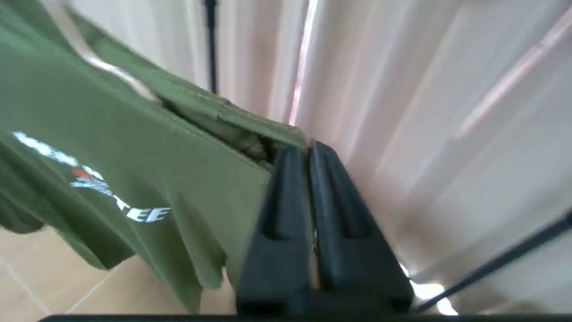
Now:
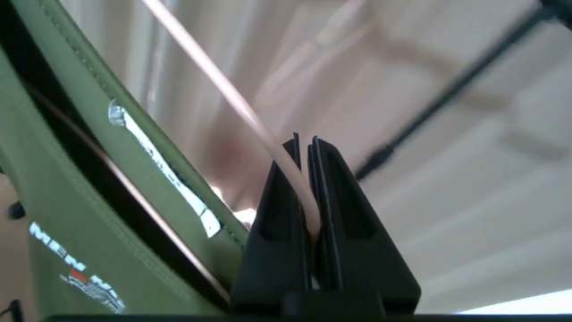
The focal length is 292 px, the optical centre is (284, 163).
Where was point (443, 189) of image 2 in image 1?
out of view
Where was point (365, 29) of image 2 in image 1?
[550, 22]
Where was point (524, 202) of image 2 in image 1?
out of view
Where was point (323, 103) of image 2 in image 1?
[484, 121]
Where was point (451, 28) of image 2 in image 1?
out of view
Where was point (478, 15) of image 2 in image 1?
out of view
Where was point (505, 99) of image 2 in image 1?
out of view
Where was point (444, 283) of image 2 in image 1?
out of view
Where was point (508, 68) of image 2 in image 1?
out of view
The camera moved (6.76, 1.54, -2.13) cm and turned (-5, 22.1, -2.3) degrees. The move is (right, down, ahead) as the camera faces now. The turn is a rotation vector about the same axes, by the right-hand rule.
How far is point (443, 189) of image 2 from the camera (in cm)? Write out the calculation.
Match in image 1: out of view, so can't triangulate
Depth by eye ≈ 86.3 cm
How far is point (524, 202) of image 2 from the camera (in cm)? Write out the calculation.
Match in image 1: out of view, so can't triangulate
Depth by eye ≈ 76.9 cm
